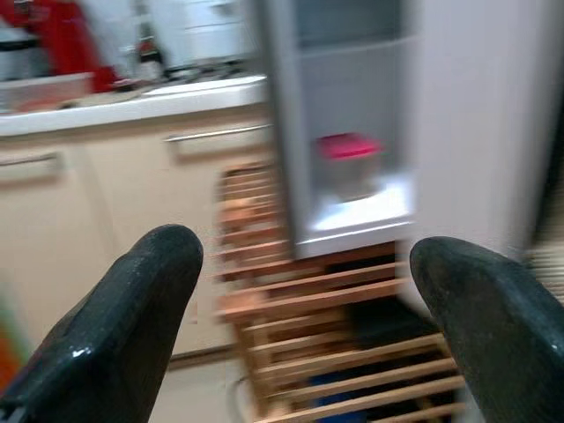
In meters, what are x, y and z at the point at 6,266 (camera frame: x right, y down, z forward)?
(-0.640, 0.116, 0.803)

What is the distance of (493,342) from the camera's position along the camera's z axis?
6.9 cm

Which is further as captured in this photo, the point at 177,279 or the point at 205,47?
the point at 205,47

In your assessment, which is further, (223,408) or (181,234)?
(223,408)

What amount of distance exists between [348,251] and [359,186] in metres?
0.088

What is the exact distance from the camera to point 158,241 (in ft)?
0.274

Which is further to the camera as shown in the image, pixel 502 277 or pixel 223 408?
pixel 223 408

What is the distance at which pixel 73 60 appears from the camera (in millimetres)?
907

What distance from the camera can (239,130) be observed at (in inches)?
29.67

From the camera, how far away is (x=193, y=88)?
0.756 m

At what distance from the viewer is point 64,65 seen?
89.8 cm

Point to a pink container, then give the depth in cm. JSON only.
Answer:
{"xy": [348, 146], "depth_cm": 44.2}

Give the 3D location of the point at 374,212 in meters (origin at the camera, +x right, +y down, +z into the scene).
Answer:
(0.106, -0.003, 0.424)

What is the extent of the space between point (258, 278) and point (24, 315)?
2.522 feet

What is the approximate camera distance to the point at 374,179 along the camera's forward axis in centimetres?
44.9

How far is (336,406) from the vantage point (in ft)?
1.429

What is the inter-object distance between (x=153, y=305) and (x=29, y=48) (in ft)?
3.732

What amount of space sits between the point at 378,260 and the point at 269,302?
5.78 inches
